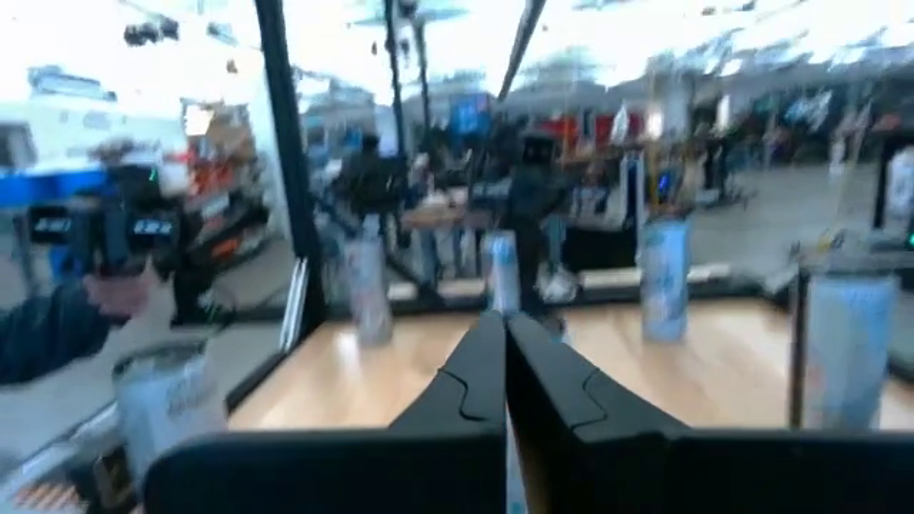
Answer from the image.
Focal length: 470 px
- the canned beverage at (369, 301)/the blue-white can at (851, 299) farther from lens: The canned beverage.
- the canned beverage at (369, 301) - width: 2.1 inches.
